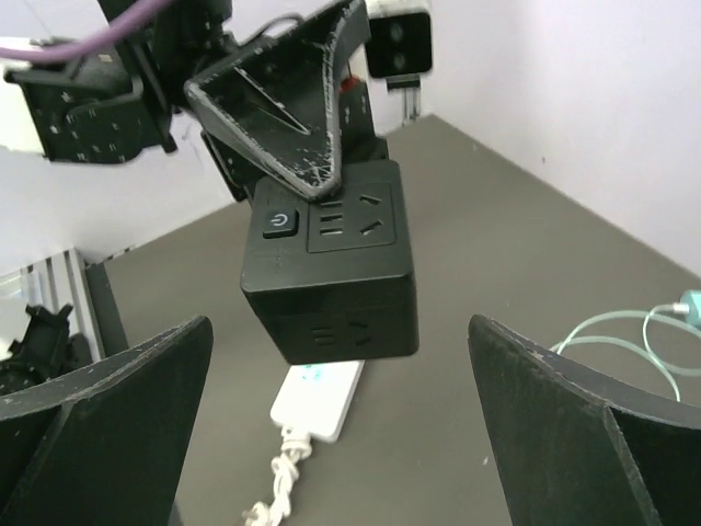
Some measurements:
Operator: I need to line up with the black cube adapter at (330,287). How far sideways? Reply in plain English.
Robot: Maybe 0.3 cm left.
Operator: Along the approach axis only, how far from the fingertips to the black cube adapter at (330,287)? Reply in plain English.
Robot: Close to 0.6 cm.
